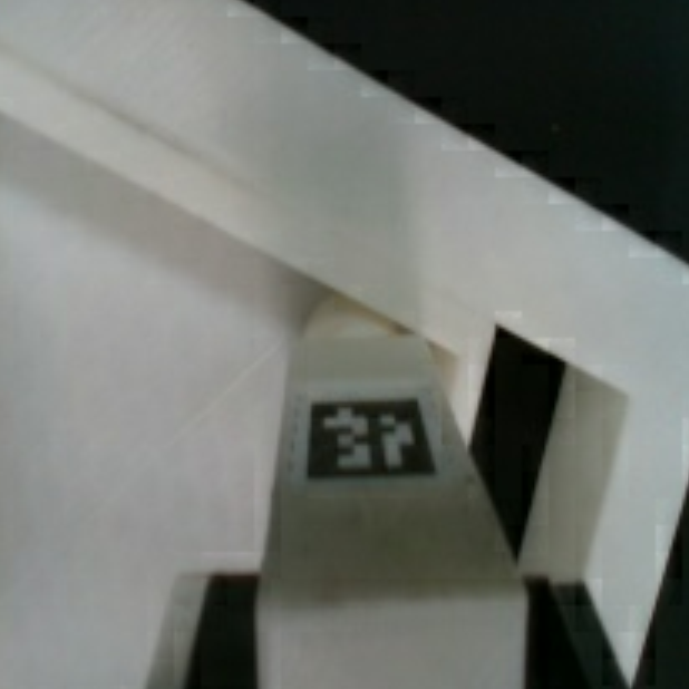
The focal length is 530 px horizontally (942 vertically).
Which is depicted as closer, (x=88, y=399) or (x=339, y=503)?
(x=339, y=503)

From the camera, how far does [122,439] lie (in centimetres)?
15.0

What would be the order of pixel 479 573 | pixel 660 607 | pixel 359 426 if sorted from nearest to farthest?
pixel 479 573 < pixel 359 426 < pixel 660 607

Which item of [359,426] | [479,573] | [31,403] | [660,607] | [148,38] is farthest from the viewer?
[660,607]

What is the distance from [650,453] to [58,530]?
0.526 ft

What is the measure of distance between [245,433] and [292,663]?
9.5 cm

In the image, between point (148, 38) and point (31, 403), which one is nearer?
point (148, 38)

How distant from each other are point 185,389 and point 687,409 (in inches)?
5.12

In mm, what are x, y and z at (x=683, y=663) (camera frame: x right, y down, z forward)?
(110, 58, 172)

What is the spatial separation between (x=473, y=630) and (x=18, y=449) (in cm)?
13.9

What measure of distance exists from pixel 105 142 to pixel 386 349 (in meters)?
0.065

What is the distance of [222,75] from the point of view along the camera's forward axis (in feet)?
0.369

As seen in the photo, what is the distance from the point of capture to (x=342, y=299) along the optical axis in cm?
13.9

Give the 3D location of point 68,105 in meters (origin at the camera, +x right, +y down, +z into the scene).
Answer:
(-0.058, -0.028, 0.111)

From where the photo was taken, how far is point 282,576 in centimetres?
6.2

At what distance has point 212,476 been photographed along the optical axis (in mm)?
153

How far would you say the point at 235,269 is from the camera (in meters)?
0.145

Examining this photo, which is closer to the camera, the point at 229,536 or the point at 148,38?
the point at 148,38

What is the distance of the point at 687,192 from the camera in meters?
0.150

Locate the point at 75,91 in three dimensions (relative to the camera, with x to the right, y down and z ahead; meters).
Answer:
(-0.057, -0.030, 0.111)

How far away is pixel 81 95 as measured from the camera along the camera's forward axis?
0.112m

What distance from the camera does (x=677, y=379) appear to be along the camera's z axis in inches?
5.07
